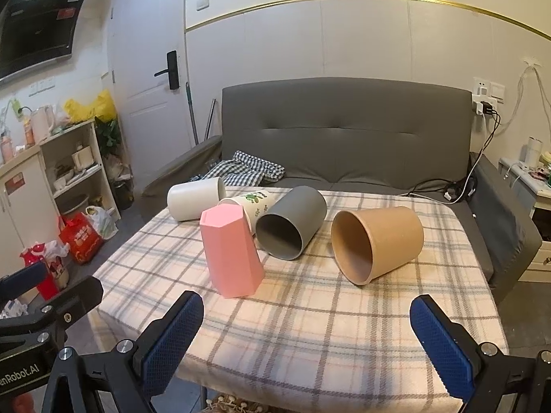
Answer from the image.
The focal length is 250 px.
Work out how far the brown cup at (375,243) is from the pink hexagonal cup at (231,252).
14.7 cm.

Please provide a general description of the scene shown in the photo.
The photo shows an indoor room in which several cup-shaped containers rest on a cloth-covered table. A dark grey sofa stands behind the table, with a white door and cluttered shelves to the left. Parts of a robotic gripper are visible along the lower edge.

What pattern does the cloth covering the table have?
The cloth has a plaid pattern.

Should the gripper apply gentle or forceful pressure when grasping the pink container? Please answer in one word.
Gentle

